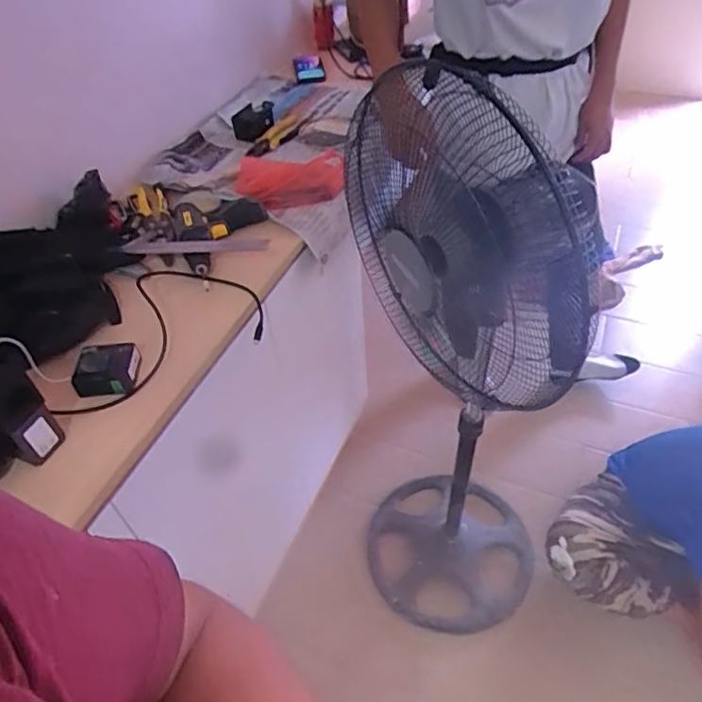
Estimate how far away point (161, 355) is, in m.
0.856
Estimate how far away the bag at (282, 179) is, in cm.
116.0
